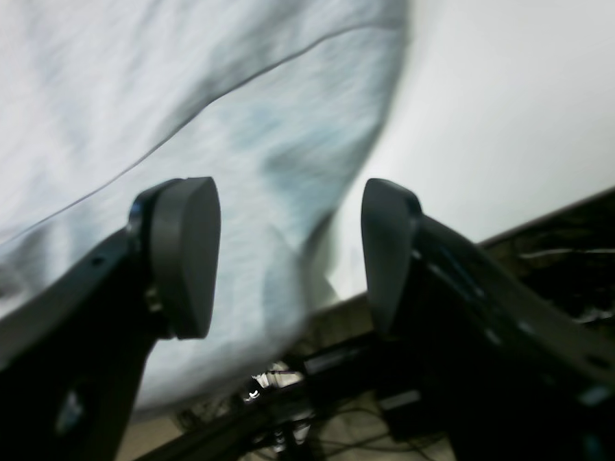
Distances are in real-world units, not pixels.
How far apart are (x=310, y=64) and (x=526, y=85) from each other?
0.095m

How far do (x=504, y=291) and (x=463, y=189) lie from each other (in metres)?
0.090

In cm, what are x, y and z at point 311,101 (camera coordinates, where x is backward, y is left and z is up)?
(-17.8, -0.2, 6.1)

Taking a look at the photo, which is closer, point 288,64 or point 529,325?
point 529,325

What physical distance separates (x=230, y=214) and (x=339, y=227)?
5.4cm

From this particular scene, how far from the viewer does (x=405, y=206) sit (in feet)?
0.286

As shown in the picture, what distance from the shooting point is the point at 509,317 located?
6.0 cm

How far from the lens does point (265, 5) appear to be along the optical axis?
0.193 metres

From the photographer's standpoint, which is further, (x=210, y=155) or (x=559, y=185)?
(x=210, y=155)

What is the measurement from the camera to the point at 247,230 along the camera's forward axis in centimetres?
17.5

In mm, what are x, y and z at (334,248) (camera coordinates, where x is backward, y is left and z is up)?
(-163, -12, -8)

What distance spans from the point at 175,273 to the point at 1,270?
0.196 m

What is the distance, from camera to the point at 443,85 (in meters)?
0.159

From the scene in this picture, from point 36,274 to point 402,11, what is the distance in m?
0.236

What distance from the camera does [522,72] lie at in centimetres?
15.0

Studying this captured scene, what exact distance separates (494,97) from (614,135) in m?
0.044

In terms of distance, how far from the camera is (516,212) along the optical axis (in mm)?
141

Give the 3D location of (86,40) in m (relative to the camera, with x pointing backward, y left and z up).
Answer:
(-0.230, 0.136, 0.117)

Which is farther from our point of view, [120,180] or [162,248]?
[120,180]

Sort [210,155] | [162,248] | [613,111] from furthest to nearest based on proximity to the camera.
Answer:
[210,155] → [613,111] → [162,248]

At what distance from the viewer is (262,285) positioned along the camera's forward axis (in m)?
0.167

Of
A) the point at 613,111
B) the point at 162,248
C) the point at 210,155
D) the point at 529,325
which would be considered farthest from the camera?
the point at 210,155

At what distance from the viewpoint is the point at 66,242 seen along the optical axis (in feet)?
0.689
